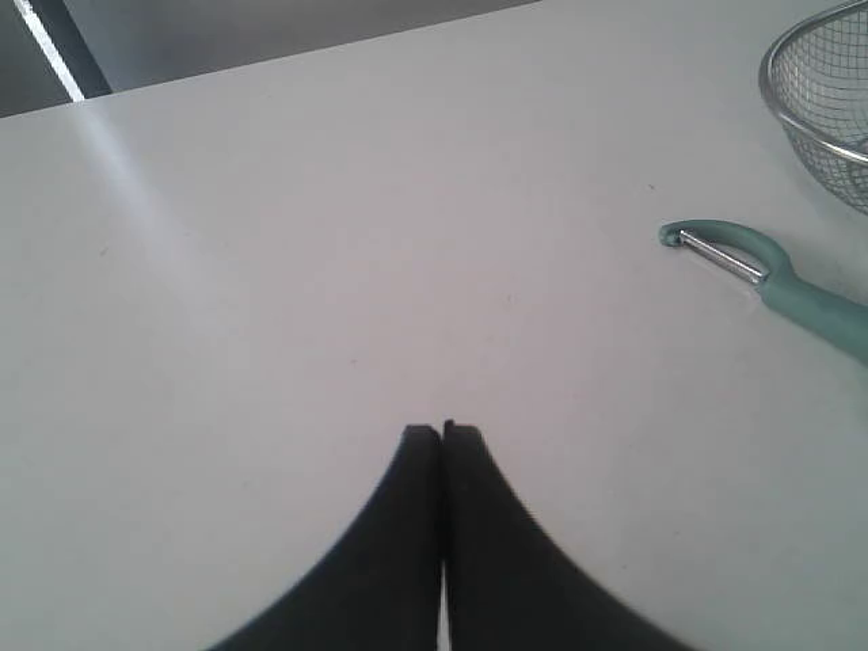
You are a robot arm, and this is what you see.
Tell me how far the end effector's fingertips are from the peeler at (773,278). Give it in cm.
About 25.9 cm.
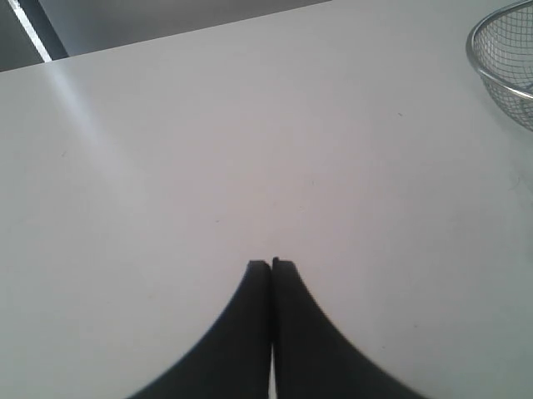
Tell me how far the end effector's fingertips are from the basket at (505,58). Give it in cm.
About 40.0 cm.
